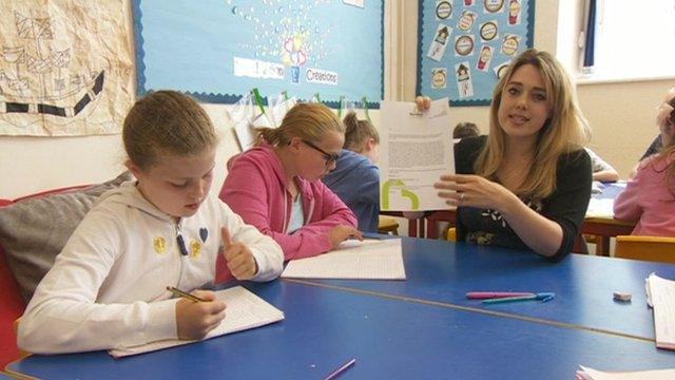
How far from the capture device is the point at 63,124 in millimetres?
2129

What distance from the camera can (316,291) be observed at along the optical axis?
1.26m

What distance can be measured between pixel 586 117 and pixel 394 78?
158 cm

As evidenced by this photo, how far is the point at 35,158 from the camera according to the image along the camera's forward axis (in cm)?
206

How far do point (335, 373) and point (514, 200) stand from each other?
2.80 feet

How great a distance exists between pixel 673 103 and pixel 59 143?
2514 mm

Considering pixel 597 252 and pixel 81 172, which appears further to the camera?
pixel 597 252

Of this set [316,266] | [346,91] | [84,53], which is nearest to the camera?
[316,266]

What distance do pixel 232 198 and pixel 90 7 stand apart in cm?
117

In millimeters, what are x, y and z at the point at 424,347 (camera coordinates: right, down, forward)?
(150, 272, 938)

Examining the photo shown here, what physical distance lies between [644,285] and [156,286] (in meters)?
1.12

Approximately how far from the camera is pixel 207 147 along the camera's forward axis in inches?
44.1

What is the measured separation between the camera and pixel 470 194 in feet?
4.91

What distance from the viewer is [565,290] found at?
126 cm

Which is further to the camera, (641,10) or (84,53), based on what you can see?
(641,10)

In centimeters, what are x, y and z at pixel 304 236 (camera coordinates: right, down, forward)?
(-10, 14, 161)

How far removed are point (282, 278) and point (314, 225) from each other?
1.41 feet

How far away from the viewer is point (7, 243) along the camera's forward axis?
168cm

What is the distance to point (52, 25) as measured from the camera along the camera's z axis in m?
2.05

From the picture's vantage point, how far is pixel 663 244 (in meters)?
1.64

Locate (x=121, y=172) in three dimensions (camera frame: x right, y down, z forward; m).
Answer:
(-0.94, -0.08, 2.38)

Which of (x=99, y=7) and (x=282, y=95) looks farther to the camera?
(x=282, y=95)

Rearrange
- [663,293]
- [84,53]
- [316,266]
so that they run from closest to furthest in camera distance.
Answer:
[663,293] → [316,266] → [84,53]
